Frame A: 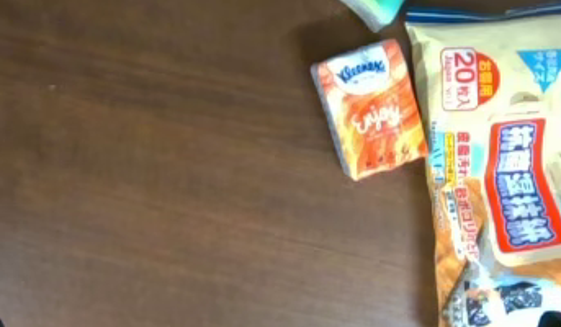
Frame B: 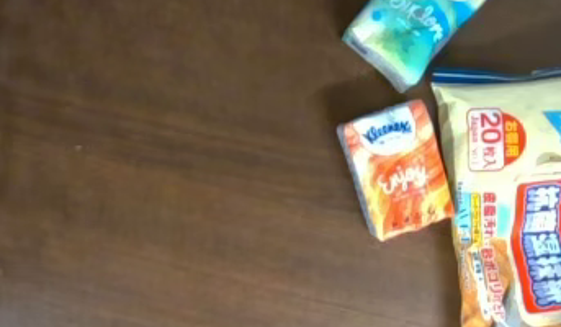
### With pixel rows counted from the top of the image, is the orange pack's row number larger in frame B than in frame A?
yes

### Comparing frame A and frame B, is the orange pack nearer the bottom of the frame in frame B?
yes

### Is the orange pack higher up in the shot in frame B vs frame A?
no

